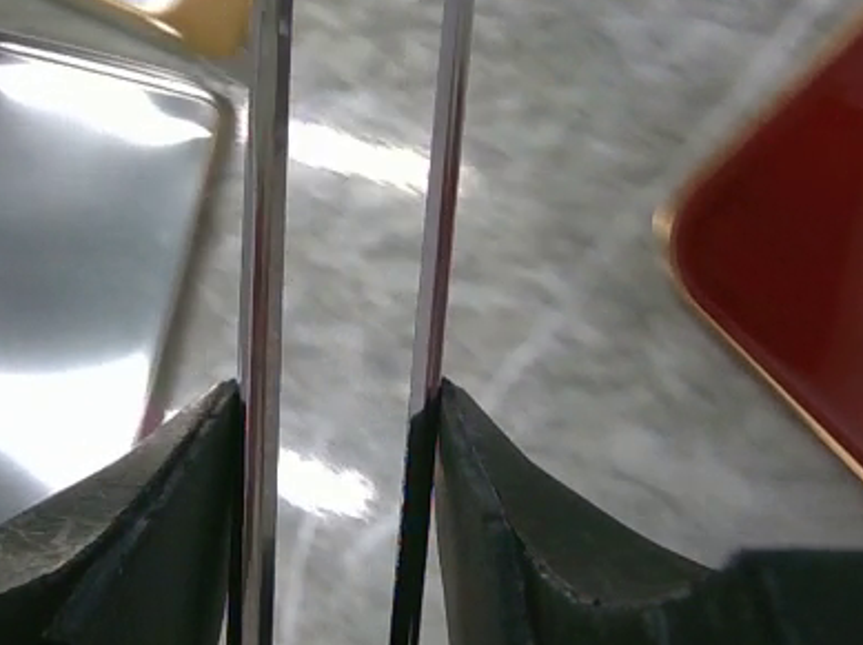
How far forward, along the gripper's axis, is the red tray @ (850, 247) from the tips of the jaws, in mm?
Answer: 108
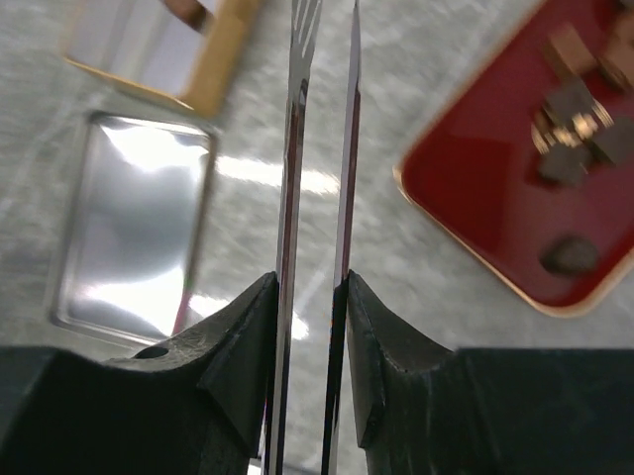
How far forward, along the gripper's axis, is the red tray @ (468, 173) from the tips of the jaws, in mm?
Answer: 147
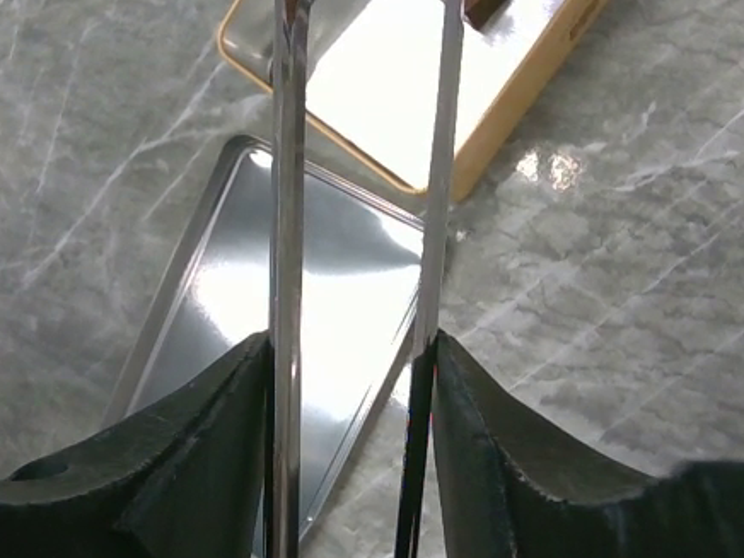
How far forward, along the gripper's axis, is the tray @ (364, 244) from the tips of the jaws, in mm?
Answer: 121
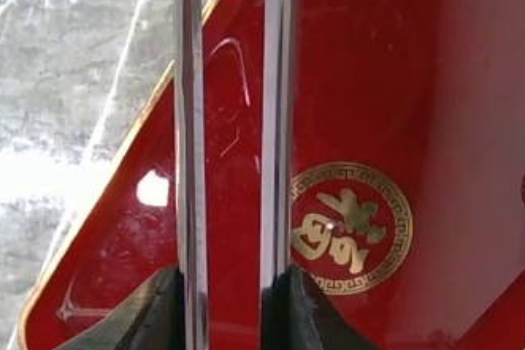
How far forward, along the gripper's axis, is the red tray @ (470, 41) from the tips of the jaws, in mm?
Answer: 100
